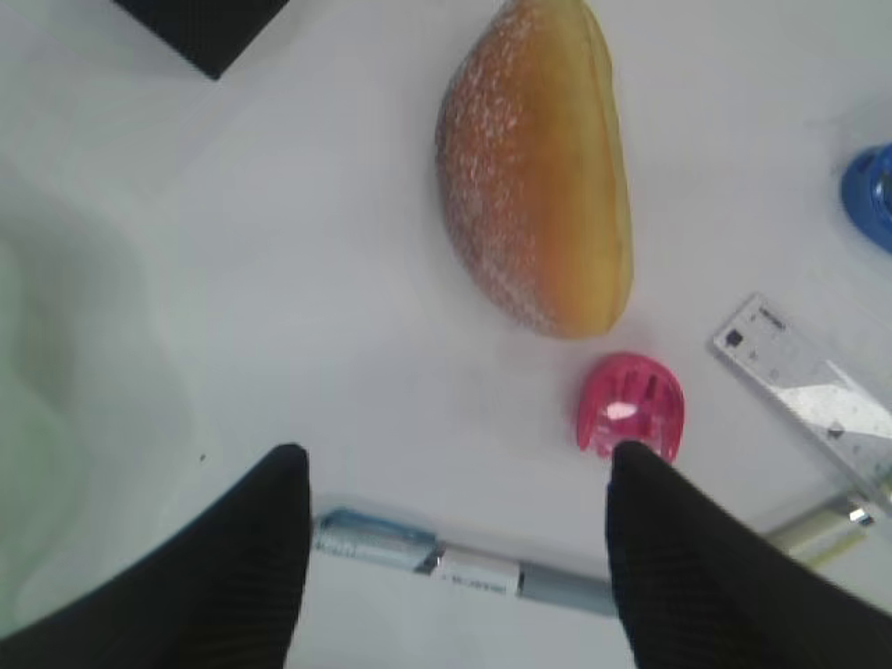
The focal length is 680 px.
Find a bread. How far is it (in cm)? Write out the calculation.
Position in the image: (531, 173)
Opposite edges: (440, 182), (622, 159)
Span in the image = sqrt((622 - 440)^2 + (182 - 159)^2) = 183 px
Real span: about 5.9 cm
Distance from the camera = focal length * real span / span in the image = 680 * 5.9 / 183 = 21.9 cm
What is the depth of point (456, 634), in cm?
27.7
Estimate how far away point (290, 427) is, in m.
0.277
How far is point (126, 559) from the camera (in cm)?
28.1
